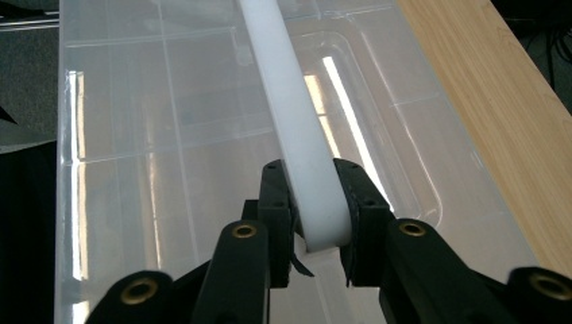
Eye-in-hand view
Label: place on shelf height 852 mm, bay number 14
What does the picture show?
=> A black gripper holds a long white bar above a clear plastic surface on a wooden table.
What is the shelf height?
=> The shelf height is 852 mm.
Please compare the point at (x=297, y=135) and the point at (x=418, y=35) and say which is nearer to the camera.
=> The point at (x=297, y=135).
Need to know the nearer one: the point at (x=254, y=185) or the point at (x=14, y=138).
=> The point at (x=254, y=185).
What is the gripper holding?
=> A long white bar
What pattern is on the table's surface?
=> Wood grain
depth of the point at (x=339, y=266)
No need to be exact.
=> 282 mm.
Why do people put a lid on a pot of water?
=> A lid traps heat so the water boils faster.
